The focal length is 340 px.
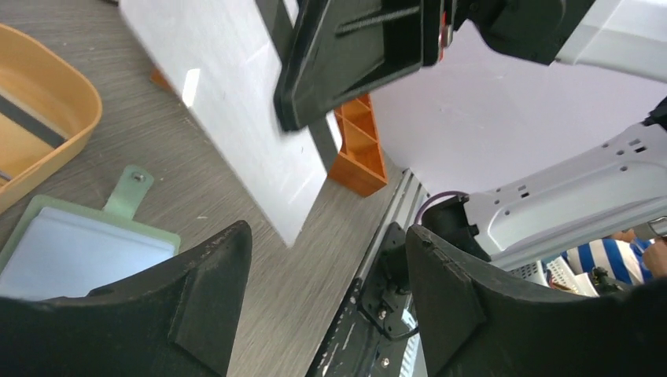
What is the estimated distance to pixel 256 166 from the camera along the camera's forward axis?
0.317ft

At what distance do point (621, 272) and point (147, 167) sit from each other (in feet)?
5.228

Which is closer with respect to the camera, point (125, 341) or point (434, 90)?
point (125, 341)

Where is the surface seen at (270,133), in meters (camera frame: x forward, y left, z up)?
(0.100, 0.018, 0.017)

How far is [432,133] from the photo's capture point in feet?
2.285

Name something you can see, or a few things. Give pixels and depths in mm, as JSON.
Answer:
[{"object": "large white sheet", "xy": [236, 102], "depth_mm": 85}, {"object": "holder", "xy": [79, 236], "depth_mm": 236}]

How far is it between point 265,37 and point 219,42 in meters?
0.018

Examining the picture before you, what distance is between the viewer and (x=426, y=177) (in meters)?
0.746

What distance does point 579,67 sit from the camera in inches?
22.08

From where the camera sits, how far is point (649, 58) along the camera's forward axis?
0.768 feet

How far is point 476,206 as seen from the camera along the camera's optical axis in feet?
1.338

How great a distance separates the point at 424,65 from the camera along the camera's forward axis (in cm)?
14.9

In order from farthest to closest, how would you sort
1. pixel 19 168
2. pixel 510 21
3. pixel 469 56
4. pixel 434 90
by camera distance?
1. pixel 434 90
2. pixel 469 56
3. pixel 19 168
4. pixel 510 21

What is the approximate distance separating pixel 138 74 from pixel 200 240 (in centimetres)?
19.1

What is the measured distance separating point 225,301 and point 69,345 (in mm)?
62

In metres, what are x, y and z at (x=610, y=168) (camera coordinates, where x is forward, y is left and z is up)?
(0.327, -0.270, 0.022)

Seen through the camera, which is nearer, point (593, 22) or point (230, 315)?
point (230, 315)

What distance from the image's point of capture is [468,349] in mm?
79
